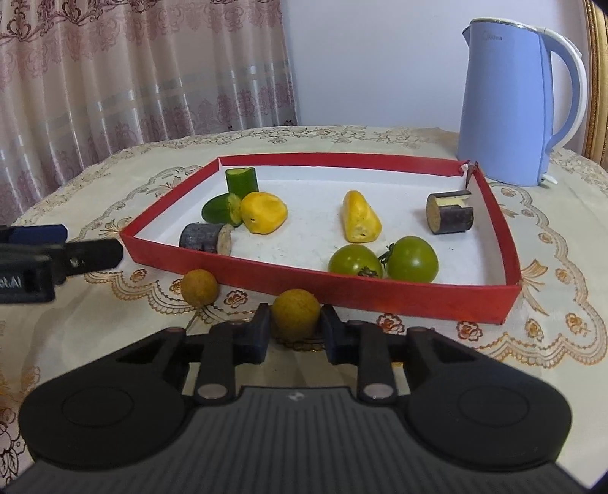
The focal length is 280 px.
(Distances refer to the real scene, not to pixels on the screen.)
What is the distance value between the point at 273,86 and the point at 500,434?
1421 mm

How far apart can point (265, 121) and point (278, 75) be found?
0.25 metres

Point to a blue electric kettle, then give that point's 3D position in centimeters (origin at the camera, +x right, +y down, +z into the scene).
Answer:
(513, 103), at (28.1, -18.1, 25.4)

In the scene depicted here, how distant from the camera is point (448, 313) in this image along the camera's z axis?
0.504ft

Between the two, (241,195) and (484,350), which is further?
(241,195)

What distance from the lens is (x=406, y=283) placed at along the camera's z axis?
14.7 centimetres

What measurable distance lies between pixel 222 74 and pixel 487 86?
1.04m

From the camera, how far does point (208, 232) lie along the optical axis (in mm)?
205

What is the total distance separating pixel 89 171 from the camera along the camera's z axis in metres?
0.61

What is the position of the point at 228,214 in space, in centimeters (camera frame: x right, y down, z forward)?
(-6.3, -2.6, 25.4)

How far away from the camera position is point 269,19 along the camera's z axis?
1.02 meters

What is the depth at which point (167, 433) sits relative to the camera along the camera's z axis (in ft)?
0.13

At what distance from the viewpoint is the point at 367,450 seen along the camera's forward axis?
1.56 inches

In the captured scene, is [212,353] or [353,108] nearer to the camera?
[212,353]

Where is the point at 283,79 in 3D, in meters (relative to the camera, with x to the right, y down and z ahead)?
(-0.063, -0.782, 1.204)

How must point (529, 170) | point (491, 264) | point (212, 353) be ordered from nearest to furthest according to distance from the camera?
point (212, 353), point (491, 264), point (529, 170)

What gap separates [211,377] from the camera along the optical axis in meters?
0.06

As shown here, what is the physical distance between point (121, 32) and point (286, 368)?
1.08m

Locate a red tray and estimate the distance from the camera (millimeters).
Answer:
(414, 300), 154 millimeters
